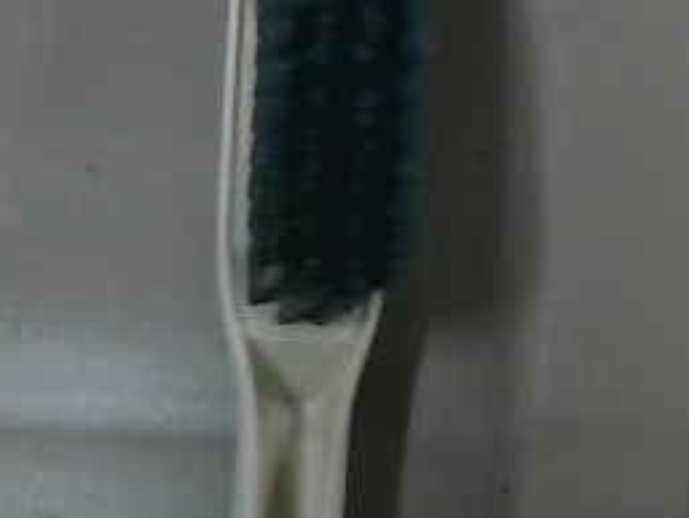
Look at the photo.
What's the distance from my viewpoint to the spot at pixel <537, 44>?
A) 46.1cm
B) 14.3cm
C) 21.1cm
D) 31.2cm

D

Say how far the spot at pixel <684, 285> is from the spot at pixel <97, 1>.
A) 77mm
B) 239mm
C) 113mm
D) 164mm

D

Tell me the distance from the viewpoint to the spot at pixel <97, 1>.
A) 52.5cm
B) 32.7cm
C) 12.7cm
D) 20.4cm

B

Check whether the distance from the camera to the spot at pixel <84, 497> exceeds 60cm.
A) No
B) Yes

A

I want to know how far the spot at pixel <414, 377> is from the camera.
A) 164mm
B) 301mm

B

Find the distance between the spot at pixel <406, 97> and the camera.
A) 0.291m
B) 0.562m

A

